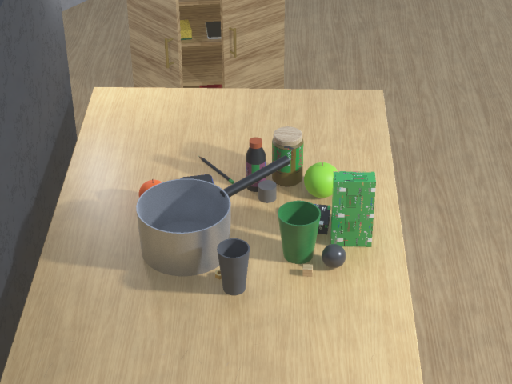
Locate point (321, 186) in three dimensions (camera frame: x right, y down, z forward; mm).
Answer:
(148, -14, 2419)

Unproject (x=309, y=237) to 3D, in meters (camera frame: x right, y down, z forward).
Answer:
(0.111, 0.094, 2.220)

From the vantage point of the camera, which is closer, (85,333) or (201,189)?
(85,333)

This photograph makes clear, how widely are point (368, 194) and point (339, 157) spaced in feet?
1.273

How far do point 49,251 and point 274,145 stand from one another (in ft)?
1.853

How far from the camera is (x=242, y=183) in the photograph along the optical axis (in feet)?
7.557

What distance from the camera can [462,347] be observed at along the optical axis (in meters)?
3.149

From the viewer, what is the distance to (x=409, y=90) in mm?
4419

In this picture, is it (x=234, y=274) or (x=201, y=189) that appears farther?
(x=201, y=189)

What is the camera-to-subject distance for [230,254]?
2.183m

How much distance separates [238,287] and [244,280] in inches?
0.77

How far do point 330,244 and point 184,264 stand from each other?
31.1cm

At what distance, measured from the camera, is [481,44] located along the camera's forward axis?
15.620ft

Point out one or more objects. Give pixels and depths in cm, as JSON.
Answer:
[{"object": "bottle", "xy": [254, 160], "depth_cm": 243.8}, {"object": "pot", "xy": [190, 215], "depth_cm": 238.1}]

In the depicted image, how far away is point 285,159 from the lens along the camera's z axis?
2.341 m

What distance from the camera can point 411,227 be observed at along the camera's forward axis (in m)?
3.639

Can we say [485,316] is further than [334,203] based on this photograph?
Yes

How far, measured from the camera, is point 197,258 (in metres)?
2.213
